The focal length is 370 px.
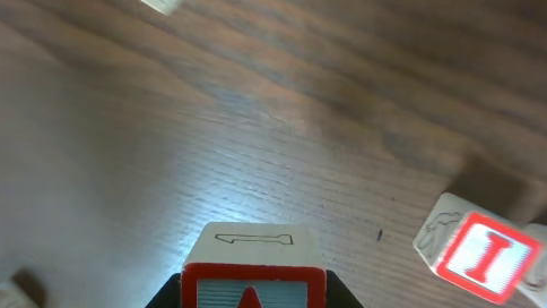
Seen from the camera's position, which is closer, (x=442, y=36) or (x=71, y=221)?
(x=442, y=36)

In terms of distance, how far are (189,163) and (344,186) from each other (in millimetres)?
77

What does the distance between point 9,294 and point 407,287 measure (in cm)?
21.8

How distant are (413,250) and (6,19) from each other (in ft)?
0.779

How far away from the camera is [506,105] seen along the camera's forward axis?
0.551 feet

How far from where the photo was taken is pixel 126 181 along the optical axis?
0.188m

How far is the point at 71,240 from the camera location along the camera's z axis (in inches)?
7.71

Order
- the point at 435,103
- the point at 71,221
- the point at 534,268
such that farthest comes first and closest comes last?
the point at 71,221 > the point at 435,103 > the point at 534,268

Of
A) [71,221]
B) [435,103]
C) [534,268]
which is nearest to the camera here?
[534,268]

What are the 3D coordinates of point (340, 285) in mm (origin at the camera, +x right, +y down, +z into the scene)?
(15, 29, 81)

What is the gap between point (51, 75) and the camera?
0.184 m

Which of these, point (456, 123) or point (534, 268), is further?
point (456, 123)

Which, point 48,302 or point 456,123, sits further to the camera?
point 48,302

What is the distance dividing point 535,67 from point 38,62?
235mm

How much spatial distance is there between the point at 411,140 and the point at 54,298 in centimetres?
21.4

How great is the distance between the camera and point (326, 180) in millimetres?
179

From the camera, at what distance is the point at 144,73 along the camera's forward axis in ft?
0.591

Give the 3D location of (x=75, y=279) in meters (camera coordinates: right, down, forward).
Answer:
(-0.114, 0.072, 0.199)

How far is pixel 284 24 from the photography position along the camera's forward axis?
17.1 centimetres

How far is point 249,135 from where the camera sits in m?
0.179

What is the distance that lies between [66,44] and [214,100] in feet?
0.272

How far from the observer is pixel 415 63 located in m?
0.169

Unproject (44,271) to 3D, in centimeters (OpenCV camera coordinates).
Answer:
(-13.3, 6.8, 20.0)
